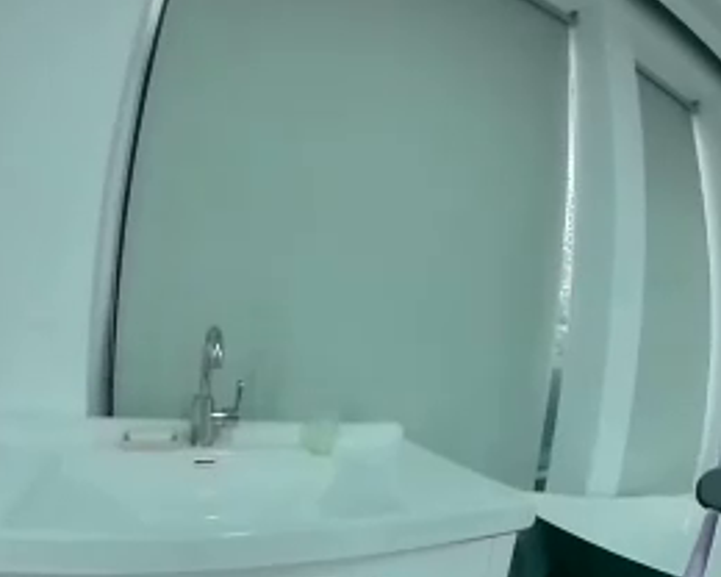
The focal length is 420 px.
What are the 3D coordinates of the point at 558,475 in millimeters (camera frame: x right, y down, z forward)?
(761, 675, 1387)

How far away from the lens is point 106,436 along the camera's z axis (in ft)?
2.353

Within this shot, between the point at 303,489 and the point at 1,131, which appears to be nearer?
the point at 303,489

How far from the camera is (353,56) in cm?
126.3

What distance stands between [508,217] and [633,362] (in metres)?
0.717

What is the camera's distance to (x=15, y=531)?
0.321 m

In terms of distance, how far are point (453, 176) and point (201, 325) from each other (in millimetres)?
899

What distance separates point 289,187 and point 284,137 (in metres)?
0.144

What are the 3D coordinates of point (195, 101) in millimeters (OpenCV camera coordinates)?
(-424, -510, 1061)

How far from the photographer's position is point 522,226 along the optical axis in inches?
57.48

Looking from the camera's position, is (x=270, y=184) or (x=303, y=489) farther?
(x=270, y=184)

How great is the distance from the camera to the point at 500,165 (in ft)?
4.743

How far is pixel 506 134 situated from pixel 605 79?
0.554m

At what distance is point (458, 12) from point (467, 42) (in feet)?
0.437

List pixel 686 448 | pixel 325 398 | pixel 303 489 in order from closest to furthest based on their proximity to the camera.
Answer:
pixel 303 489, pixel 325 398, pixel 686 448

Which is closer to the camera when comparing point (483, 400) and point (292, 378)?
point (292, 378)

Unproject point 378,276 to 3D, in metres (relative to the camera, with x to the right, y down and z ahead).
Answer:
(0.052, -0.037, 1.210)

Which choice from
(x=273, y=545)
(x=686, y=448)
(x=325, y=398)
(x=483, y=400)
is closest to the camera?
(x=273, y=545)

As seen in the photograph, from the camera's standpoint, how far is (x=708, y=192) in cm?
194.5

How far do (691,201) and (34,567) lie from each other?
2.750 m

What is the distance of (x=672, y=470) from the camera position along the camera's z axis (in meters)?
1.689

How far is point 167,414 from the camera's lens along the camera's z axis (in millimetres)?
935

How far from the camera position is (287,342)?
3.551 feet
